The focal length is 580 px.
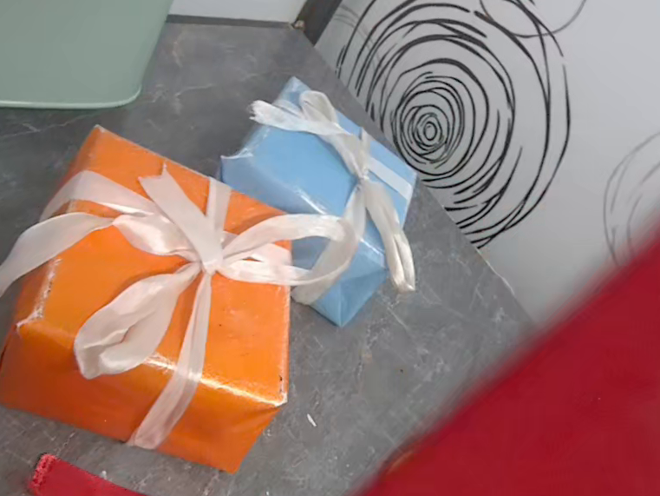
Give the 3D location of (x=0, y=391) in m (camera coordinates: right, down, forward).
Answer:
(-0.164, 0.067, 0.276)

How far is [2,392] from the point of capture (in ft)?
0.910

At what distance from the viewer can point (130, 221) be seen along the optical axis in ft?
0.953

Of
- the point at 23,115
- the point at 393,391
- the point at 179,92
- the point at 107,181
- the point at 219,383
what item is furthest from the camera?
the point at 179,92

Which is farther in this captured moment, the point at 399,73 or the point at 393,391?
the point at 399,73

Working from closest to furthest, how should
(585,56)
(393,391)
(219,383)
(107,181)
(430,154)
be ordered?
1. (219,383)
2. (107,181)
3. (393,391)
4. (585,56)
5. (430,154)

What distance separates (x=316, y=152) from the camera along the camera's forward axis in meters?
0.434

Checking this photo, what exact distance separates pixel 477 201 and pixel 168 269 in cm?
49.8

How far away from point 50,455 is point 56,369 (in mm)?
53

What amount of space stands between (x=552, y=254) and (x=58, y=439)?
0.552 m

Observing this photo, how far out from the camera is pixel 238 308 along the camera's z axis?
1.004ft

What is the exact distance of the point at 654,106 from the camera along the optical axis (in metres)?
0.587

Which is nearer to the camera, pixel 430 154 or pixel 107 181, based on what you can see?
pixel 107 181

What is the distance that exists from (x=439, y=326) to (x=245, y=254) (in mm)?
270

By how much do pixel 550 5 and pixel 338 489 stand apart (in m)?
0.505

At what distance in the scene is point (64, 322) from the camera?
0.248m

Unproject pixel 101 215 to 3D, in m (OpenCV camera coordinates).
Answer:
(-0.117, -0.015, 0.287)

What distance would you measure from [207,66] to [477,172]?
0.335m

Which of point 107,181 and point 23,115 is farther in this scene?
point 23,115

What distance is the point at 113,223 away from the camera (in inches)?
11.20

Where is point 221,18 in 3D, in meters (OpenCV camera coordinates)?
(-0.130, -0.251, 0.682)

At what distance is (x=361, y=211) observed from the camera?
0.420 meters

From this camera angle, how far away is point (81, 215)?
0.917ft
